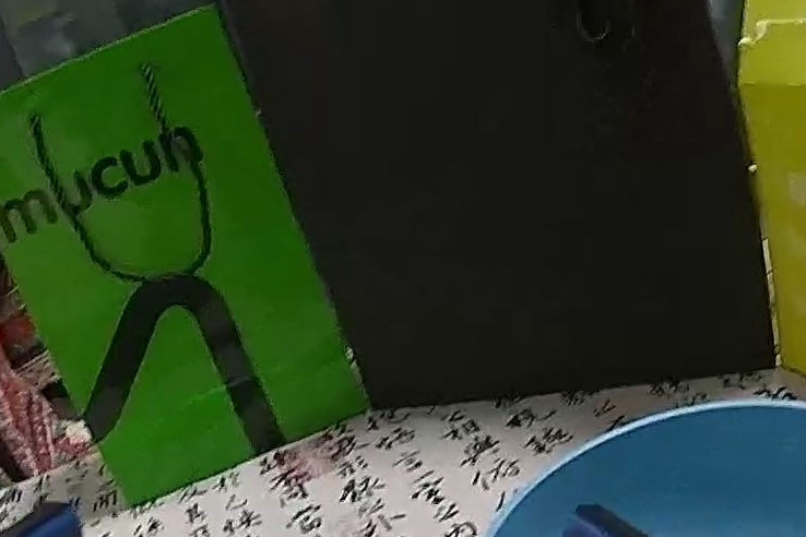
1. in this photo, which way does the bright green bag @ (158, 254) have to slide to end up at the larger bowl @ (758, 484): right or left?
Right
2. Answer right or left: where is the bright green bag @ (158, 254) relative to the tall black paper bag @ (496, 146) in the photo?
Left
3. if the fingers only open to 12 centimeters, is the bright green bag @ (158, 254) narrow enough for them?
No
4. In the frame, which way do you look from the bright green bag @ (158, 254) to find the larger bowl @ (758, 484): down or up?
Down
5. Imagine the robot picked up the bright green bag @ (158, 254) and placed it at the larger bowl @ (758, 484). Would it have moved the object closer to the camera or farther from the camera?
Closer
6. On the screen, which way vertically is the bright green bag @ (158, 254) from the tall black paper bag @ (496, 146)? Up or down?
Down
